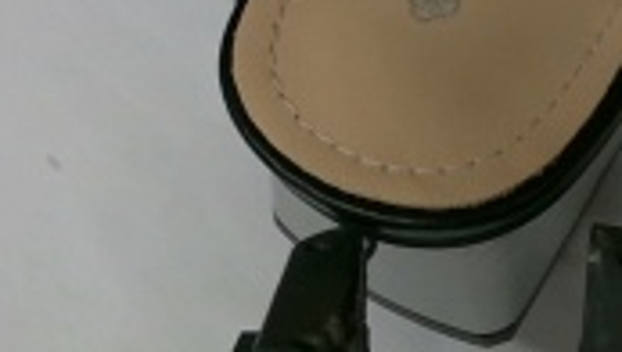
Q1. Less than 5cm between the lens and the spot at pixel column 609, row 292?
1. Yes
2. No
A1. 2.

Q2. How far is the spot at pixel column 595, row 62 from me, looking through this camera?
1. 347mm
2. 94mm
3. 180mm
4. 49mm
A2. 2.

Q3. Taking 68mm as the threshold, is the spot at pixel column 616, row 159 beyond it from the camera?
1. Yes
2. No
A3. 1.

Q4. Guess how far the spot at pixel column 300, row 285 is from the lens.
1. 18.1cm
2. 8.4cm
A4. 2.

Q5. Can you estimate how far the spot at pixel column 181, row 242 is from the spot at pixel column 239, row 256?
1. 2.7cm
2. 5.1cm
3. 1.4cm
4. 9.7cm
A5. 3.

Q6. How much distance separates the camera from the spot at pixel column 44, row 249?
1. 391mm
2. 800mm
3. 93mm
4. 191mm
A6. 4.

